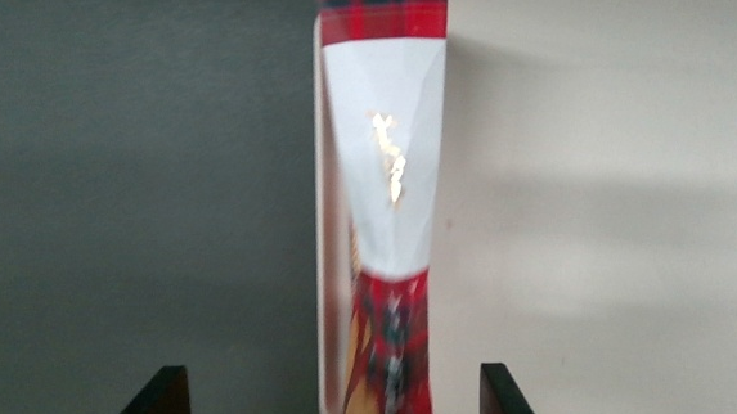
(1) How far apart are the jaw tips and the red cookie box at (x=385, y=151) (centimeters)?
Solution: approx. 7.3 cm
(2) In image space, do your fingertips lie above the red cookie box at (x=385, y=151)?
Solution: no
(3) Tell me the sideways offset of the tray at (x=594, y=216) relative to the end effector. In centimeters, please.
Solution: right by 13.0 cm
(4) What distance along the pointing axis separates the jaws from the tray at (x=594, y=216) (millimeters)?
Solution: approx. 100 mm
